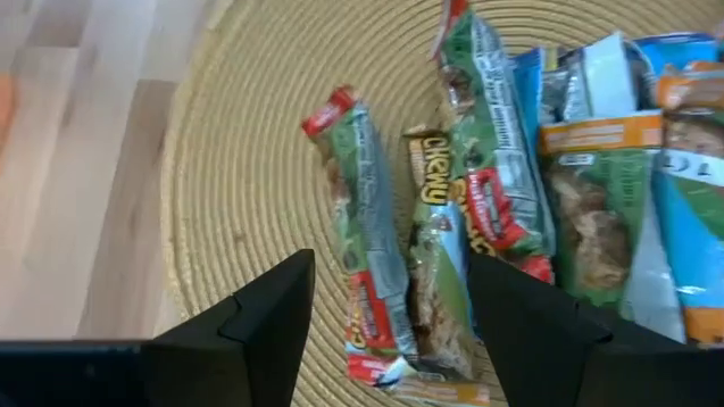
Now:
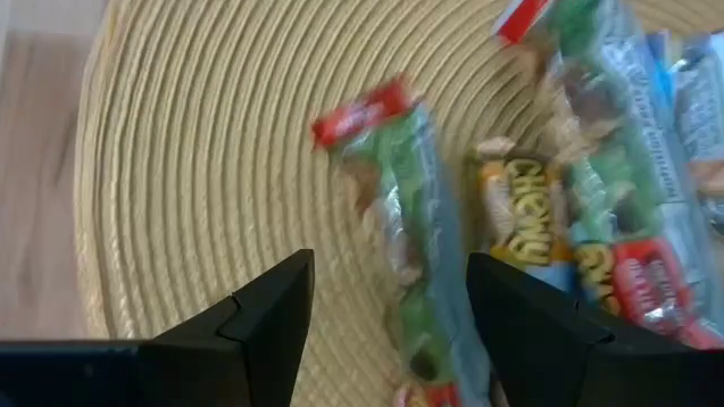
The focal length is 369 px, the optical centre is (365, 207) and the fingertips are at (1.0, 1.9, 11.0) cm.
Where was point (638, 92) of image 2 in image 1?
[491, 84]
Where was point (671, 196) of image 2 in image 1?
[505, 145]
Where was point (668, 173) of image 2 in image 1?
[506, 132]
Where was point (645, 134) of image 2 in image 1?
[491, 108]
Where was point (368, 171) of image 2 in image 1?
[328, 145]
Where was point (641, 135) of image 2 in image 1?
[488, 109]
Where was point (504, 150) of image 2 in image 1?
[420, 131]
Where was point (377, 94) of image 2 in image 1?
[337, 97]
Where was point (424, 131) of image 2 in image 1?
[360, 119]
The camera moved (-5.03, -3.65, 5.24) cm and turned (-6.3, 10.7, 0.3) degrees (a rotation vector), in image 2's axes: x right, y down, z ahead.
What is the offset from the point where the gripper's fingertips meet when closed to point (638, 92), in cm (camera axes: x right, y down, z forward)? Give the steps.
Match in image 1: (491, 84)
Lens distortion: small
With the camera's turn undone = (491, 84) rotated by (6.3, -10.7, -0.3) degrees = (421, 43)
Parallax in x = 421 - 638 = -217 px
Pixels from centre = 421 - 365 = 56 px
Depth = (focal length * move right - pixels from centre * move ahead) / parallax = (369 * (-5.03) - 56 * 5.24) / (-217) = (-1856.07 - 293.44) / (-217) = -2149.51 / (-217) = 9.9 cm
Right of the camera = (x - centre x) * depth / focal length = (638 - 365) * 9.9 / 369 = 7.3 cm
Down from the camera = (y - centre y) * depth / focal length = (92 - 207) * 9.9 / 369 = -3.1 cm
Offset = (right, down, depth) - fingertips = (7.3, -3.1, 9.9) - (1.0, 1.9, 11.0) = (6.3, -5.0, -1.1) cm
Would the fingertips close on that exact spot? no
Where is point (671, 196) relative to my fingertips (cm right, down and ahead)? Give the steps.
Match in image 1: (505, 145)
Lens distortion: small
With the camera's turn undone = (505, 145) rotated by (6.3, -10.7, -0.3) degrees = (432, 106)
Parallax in x = 432 - 671 = -239 px
Pixels from centre = 432 - 365 = 67 px
Depth = (focal length * move right - pixels from centre * move ahead) / parallax = (369 * (-5.03) - 67 * 5.24) / (-239) = (-1856.07 - 351.08) / (-239) = -2207.15 / (-239) = 9.2 cm
Right of the camera = (x - centre x) * depth / focal length = (671 - 365) * 9.2 / 369 = 7.6 cm
Down from the camera = (y - centre y) * depth / focal length = (196 - 207) * 9.2 / 369 = -0.3 cm
Offset = (right, down, depth) - fingertips = (7.6, -0.3, 9.2) - (1.0, 1.9, 11.0) = (6.6, -2.2, -1.8) cm
Would the fingertips close on that exact spot? no
